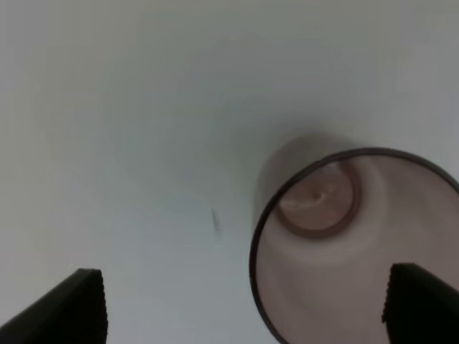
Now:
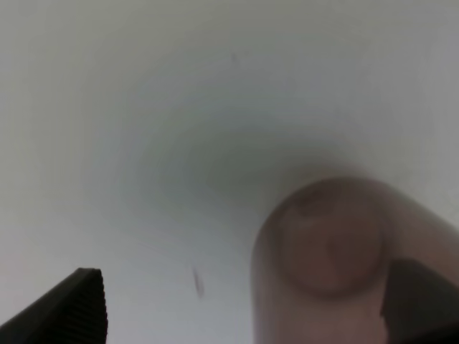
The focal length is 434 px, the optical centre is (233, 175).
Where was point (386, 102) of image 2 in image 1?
[357, 83]
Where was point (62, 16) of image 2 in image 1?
[121, 21]
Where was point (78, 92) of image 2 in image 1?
[130, 76]
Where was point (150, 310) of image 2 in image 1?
[179, 245]
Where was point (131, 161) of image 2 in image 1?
[167, 128]
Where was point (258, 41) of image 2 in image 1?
[262, 38]
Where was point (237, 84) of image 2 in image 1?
[247, 70]
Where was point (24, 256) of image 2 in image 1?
[85, 201]
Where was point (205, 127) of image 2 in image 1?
[222, 103]
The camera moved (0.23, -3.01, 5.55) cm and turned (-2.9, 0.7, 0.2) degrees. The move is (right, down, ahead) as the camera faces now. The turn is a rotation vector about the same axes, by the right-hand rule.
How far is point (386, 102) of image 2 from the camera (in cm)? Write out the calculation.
In image 1: (357, 83)
Lens distortion: small
Corrected for the turn = (357, 83) rotated by (2.9, -0.7, -0.2) degrees = (352, 60)
Parallax in y = 60 − 102 = -42 px
Pixels from centre = 60 − 175 = -115 px
Depth = (focal length × move down − pixels from centre × move ahead) / parallax = (434 × (-3.01) − (-115) × 5.55) / (-42) = (-1306.34 − (-638.25)) / (-42) = -668.09 / (-42) = 15.9 cm
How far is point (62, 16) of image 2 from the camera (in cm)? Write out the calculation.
In image 1: (121, 21)
Lens distortion: small
Corrected for the turn = (121, 21) rotated by (2.9, -0.7, -0.2) degrees = (112, -4)
Parallax in x = 112 − 62 = 50 px
Pixels from centre = 112 − 233 = -121 px
Depth = (focal length × move right − pixels from centre × move ahead) / parallax = (434 × 0.23 − (-121) × 5.55) / 50 = (99.82 − (-671.55)) / 50 = 771.37 / 50 = 15.4 cm
